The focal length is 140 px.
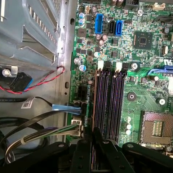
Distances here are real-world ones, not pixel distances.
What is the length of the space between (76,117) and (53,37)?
95mm

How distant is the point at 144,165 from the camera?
0.306 ft

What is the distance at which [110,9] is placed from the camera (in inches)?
6.97

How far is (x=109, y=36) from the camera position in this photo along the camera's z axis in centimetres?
18.0

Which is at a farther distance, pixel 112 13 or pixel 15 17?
pixel 112 13

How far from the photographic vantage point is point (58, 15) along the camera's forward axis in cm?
16.7

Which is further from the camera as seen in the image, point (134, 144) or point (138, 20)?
point (138, 20)

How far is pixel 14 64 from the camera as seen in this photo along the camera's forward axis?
11.0cm

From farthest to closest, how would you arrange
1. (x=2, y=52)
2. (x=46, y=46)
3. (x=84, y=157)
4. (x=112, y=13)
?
(x=112, y=13) > (x=46, y=46) > (x=84, y=157) > (x=2, y=52)

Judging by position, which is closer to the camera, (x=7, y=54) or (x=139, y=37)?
(x=7, y=54)

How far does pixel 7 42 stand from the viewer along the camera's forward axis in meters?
0.066

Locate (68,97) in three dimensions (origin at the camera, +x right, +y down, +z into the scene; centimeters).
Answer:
(-2.4, 1.5, 19.0)

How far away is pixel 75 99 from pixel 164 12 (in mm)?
154

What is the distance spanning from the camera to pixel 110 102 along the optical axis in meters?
0.178

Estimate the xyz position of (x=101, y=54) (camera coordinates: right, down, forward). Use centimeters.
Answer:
(1.9, -4.0, 18.0)

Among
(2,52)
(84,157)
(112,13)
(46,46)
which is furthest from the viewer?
(112,13)

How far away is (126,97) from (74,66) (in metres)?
0.078

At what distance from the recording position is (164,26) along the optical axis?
180 mm

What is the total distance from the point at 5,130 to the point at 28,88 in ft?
0.234

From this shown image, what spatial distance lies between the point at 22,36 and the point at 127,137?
0.558 ft

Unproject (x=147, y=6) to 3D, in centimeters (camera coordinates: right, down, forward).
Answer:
(7.5, -9.8, 17.8)

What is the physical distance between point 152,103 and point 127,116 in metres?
0.036

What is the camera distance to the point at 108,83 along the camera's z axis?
0.580ft
